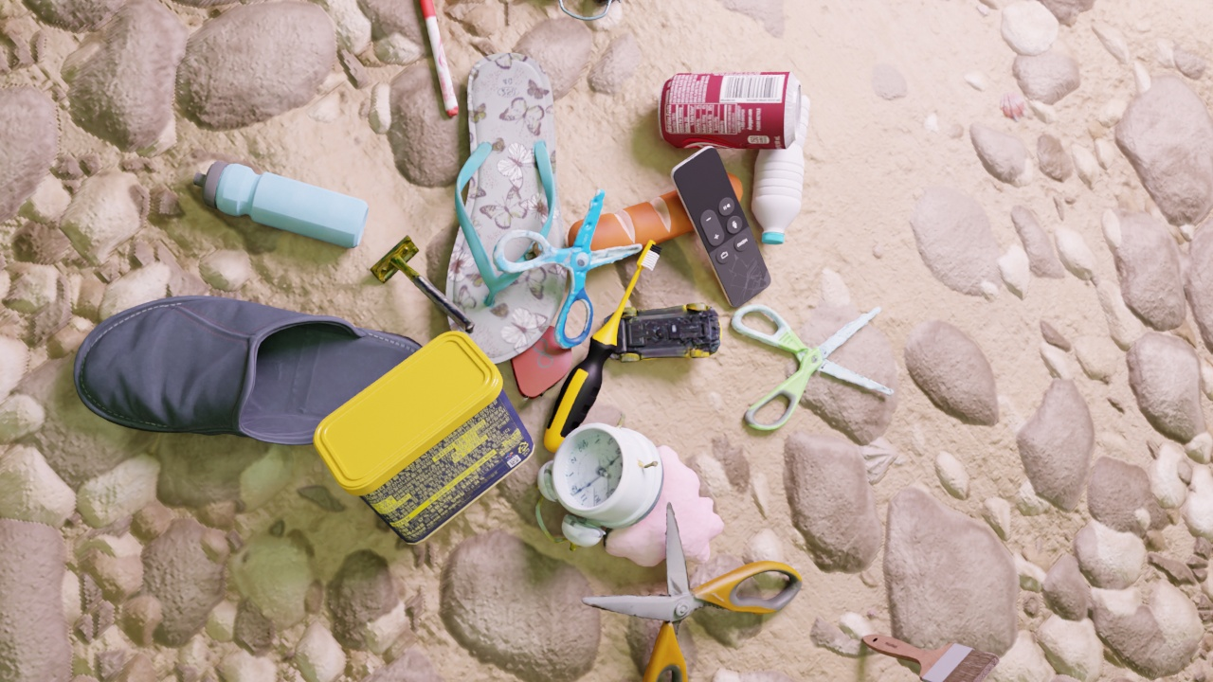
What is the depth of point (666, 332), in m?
0.738
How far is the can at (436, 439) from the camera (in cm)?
66.2
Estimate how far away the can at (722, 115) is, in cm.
74.2
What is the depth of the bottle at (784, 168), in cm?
78.1
